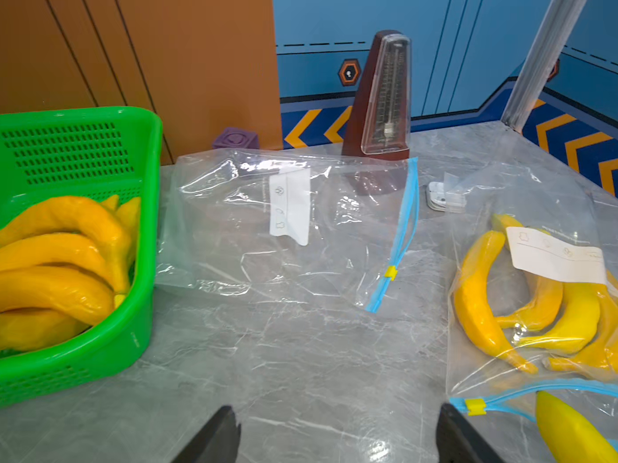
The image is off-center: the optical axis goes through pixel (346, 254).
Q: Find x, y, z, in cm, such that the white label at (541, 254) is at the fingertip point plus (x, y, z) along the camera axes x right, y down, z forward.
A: (21.5, -4.8, 22.1)
